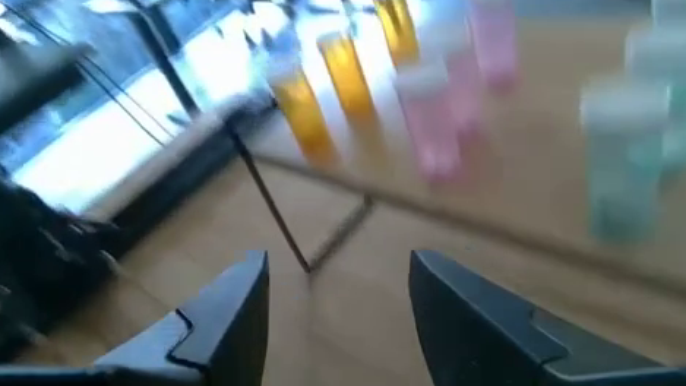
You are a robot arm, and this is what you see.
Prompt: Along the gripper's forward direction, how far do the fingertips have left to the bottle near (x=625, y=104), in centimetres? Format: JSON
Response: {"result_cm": 7.1}

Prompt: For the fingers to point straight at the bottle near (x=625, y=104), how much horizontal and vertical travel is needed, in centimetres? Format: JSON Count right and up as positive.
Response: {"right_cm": 10.4, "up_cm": 2.4}

